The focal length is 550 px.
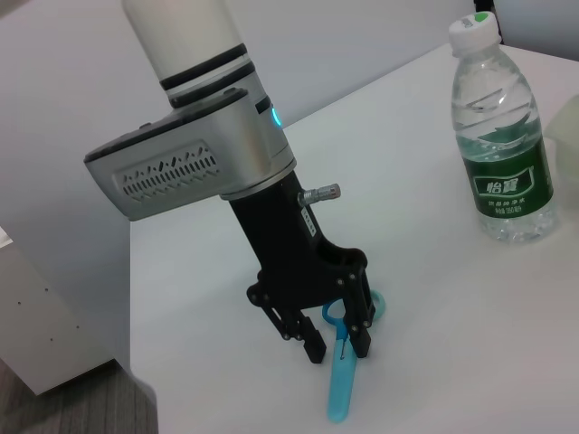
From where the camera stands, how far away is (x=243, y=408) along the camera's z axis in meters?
0.417

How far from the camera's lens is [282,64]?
0.828 metres

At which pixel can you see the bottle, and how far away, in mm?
(502,154), 399 mm

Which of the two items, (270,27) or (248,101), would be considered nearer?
(248,101)

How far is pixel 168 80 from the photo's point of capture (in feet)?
1.011

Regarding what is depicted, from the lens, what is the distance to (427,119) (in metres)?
0.688

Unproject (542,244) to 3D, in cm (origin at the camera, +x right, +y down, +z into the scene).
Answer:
(19.3, 2.1, 43.1)

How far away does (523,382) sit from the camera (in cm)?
34.2

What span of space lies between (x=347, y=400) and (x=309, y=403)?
0.100 feet

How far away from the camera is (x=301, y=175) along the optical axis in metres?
0.700

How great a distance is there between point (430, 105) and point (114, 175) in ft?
1.636

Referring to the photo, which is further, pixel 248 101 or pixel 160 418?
pixel 160 418

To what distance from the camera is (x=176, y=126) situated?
0.988ft

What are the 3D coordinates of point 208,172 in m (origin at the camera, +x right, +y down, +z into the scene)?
(-0.050, -0.026, 0.313)

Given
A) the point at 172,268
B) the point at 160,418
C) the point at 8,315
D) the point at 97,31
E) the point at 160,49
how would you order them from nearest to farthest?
the point at 160,49 → the point at 160,418 → the point at 172,268 → the point at 97,31 → the point at 8,315

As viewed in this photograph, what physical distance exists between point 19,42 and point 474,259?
2.057 feet

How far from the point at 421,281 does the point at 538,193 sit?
4.43 inches

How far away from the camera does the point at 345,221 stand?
0.572 meters
